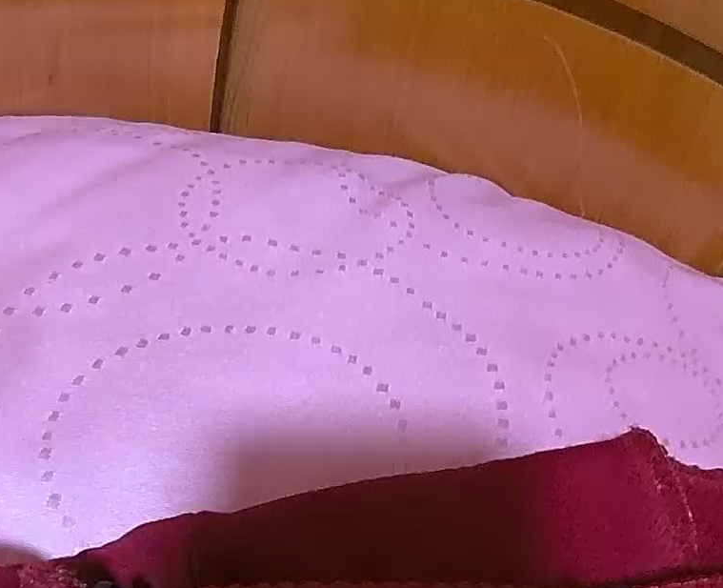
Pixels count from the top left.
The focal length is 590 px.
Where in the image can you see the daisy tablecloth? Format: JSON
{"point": null}
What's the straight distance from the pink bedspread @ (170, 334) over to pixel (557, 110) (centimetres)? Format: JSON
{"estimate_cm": 27.6}
